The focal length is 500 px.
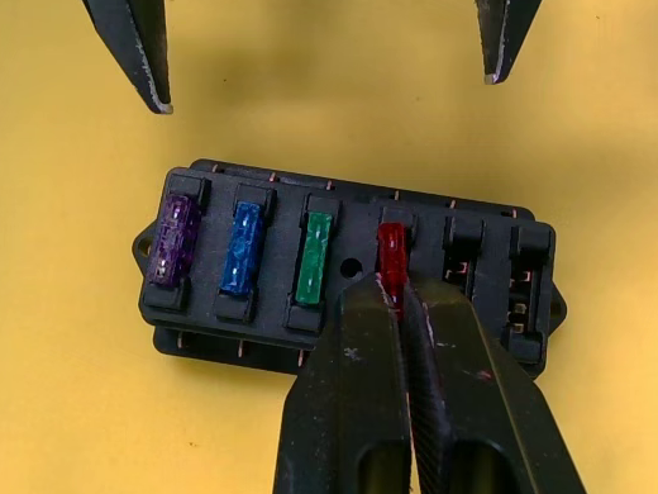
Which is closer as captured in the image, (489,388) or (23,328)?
(489,388)

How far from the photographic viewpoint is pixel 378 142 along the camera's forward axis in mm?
143

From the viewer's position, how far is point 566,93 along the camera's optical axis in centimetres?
14.2

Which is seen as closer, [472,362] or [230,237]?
[472,362]

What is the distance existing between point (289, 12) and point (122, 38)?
6.5 cm

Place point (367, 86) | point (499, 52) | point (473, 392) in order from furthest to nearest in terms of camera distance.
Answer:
point (367, 86) > point (499, 52) > point (473, 392)

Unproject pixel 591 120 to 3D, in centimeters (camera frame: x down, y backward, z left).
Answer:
(-3.7, -14.1, -7.7)

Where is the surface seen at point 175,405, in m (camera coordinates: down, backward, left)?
(0.043, -0.133, 0.041)

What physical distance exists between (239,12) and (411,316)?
116 millimetres

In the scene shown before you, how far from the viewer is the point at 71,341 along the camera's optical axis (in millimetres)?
137

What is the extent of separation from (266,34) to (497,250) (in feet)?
0.316

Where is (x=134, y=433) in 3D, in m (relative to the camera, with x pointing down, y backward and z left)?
(0.050, -0.132, 0.052)

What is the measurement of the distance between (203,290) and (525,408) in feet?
0.250

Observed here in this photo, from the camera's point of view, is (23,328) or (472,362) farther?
(23,328)

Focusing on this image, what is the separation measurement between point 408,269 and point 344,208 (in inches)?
0.80

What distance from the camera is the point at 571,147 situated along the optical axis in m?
0.140

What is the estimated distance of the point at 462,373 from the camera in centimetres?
6.5

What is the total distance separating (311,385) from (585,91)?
0.417 ft

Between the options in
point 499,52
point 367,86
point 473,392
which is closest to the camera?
point 473,392

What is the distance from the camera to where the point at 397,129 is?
0.471 feet

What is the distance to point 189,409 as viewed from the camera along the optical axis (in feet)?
0.434

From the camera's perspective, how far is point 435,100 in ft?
0.474

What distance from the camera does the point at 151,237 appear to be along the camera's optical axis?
0.128 meters
